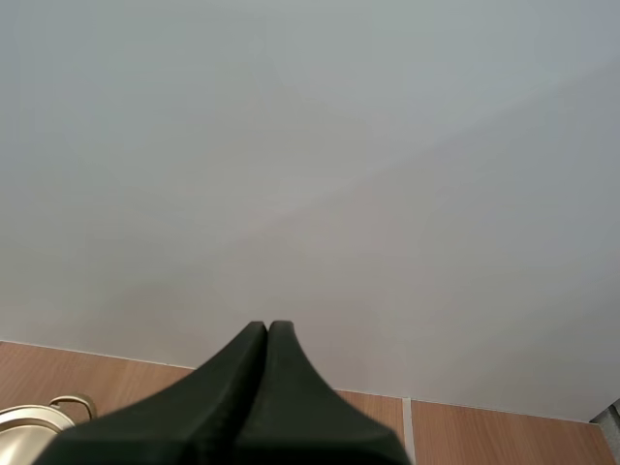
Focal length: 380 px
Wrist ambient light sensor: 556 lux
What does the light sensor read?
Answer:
The wrist ambient light sensor reads 556 lux.
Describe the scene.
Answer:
A plain, pale wall fills most of the view, with a soft diagonal change in shading across it. Below it is a brown wood-grain surface with a light strip running across it. A dark gripper is at the bottom centre, and part of a round, shiny metal object is at the lower left.
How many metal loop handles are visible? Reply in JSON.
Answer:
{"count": 1}
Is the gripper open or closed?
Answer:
The gripper looks closed, with its fingertips together.
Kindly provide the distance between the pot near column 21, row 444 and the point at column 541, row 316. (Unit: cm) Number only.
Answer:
57.3
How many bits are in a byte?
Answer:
Eight bits
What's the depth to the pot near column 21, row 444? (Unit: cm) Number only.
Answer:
40.0
